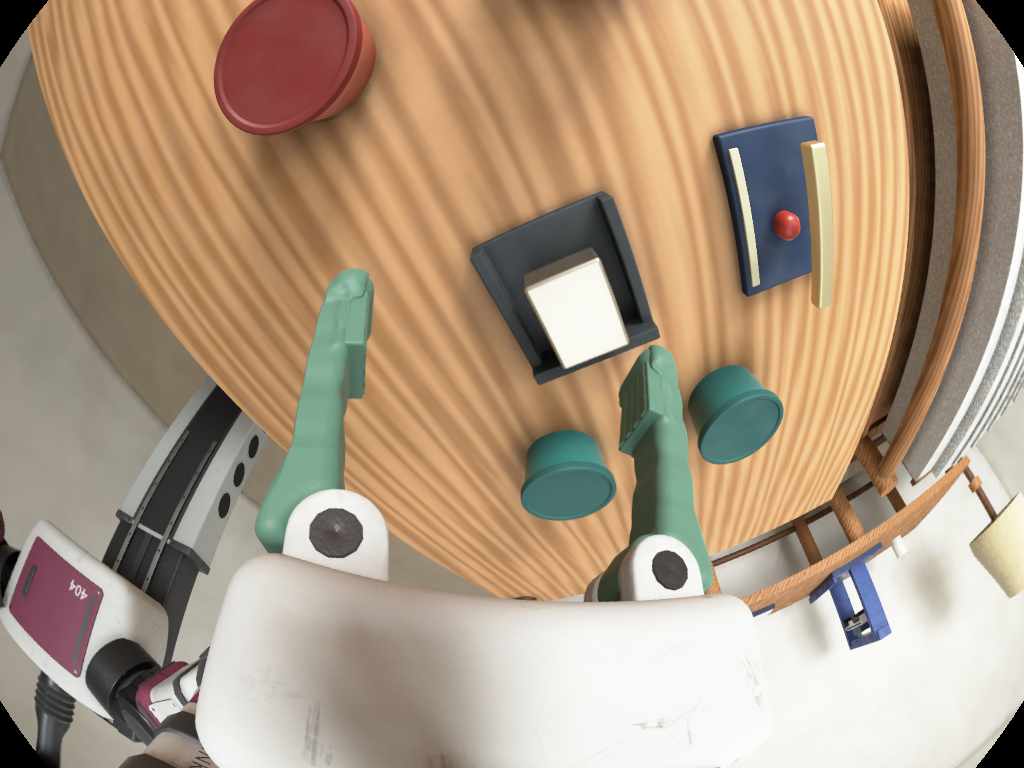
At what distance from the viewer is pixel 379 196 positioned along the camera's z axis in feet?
0.766

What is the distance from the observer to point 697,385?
1.166 ft

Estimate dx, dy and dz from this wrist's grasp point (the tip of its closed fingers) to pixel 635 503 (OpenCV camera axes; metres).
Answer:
(0.037, 0.052, -0.039)

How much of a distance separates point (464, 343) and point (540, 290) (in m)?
0.110

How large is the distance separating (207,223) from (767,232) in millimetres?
494

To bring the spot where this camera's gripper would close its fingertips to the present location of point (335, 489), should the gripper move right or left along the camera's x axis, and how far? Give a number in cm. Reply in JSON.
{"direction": "left", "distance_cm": 3.0}

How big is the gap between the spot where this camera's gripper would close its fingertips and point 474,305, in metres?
0.171

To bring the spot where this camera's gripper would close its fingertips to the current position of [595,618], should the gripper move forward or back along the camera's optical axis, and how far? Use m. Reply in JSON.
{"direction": "back", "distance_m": 0.092}

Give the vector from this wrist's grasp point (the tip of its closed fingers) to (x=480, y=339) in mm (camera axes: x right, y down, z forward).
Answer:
(-26, -21, 183)

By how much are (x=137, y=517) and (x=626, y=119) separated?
0.898 meters

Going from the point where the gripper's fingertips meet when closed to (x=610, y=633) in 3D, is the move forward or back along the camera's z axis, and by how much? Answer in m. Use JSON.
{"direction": "back", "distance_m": 0.095}

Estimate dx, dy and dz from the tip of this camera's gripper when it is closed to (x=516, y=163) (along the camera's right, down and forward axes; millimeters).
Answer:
(5, -138, 89)

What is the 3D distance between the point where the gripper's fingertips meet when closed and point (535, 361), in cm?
16.9

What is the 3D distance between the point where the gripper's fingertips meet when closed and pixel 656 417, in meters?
0.061

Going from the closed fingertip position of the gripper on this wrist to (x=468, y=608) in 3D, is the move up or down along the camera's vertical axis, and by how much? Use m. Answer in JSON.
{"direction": "down", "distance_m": 0.046}

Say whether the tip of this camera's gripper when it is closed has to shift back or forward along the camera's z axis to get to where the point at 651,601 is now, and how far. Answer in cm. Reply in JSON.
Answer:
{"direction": "back", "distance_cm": 8.6}

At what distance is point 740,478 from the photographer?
1.593 ft

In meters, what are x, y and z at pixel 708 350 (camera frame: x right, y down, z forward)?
(0.199, -0.034, 0.330)

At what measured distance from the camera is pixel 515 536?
21.67 inches

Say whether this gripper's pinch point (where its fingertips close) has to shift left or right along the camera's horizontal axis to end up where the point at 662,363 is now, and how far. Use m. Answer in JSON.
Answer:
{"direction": "right", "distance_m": 0.057}
